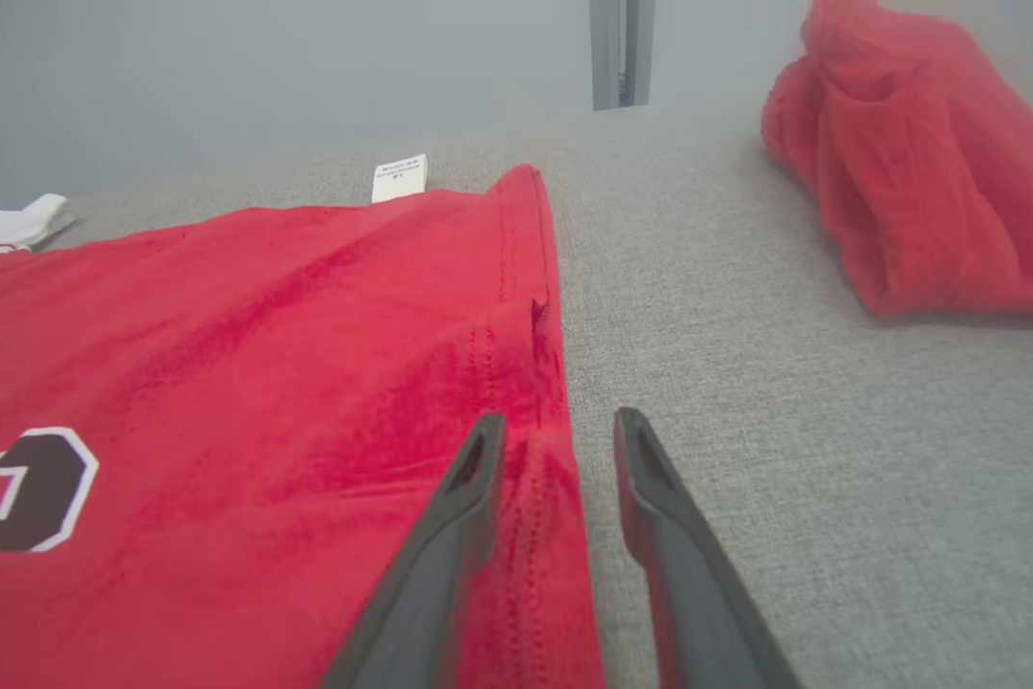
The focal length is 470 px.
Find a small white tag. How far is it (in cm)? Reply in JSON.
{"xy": [397, 175], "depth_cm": 22.8}
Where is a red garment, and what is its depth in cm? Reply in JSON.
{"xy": [266, 355], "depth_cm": 16.4}
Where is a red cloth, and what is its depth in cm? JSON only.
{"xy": [971, 218], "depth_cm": 13.8}
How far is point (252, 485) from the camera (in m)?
0.133
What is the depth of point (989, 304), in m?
0.147
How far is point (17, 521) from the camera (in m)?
0.126
